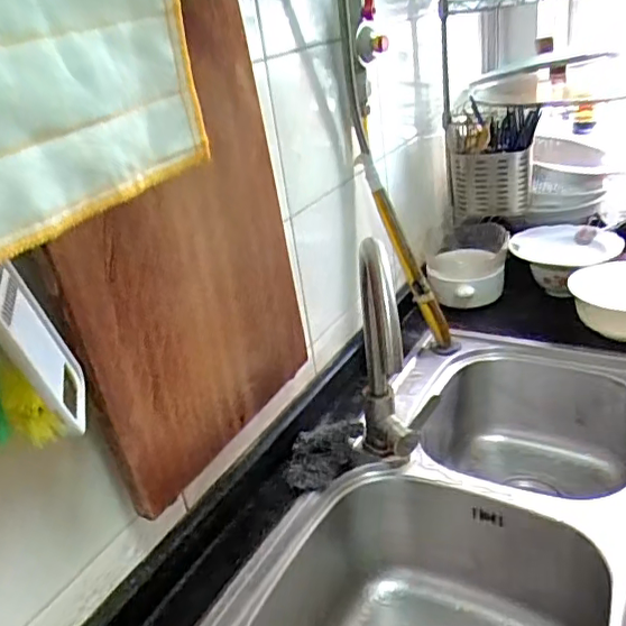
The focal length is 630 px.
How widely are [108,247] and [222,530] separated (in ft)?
1.390

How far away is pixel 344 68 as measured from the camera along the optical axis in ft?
3.331

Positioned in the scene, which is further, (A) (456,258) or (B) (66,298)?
(A) (456,258)

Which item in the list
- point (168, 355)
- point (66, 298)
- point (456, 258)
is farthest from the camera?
point (456, 258)

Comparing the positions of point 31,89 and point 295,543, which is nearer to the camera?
point 31,89

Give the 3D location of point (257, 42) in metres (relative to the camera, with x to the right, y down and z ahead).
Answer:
(-0.075, -0.364, 0.840)

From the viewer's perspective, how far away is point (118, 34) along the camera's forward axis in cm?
37.6

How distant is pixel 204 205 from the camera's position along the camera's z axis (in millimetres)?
648

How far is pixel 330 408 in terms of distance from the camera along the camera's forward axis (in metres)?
1.024

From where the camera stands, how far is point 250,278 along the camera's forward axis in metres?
0.721

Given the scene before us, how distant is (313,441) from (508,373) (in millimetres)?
452

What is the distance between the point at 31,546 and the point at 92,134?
0.408 meters

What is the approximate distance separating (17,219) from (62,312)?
7.65 inches

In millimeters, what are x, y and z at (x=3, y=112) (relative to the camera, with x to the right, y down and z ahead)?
(-157, -102, 320)

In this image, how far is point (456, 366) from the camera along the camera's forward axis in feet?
3.745

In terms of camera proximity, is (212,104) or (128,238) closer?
(128,238)

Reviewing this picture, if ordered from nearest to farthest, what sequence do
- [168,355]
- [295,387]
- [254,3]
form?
[168,355] < [254,3] < [295,387]

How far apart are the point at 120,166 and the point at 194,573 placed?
0.542 meters

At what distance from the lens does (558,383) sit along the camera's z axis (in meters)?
1.161

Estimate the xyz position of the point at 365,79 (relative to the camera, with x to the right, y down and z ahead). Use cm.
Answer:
(9.1, -41.0, 109.3)

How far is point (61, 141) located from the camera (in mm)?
349

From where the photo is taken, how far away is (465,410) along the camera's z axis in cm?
122.4

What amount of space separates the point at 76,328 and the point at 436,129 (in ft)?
4.656
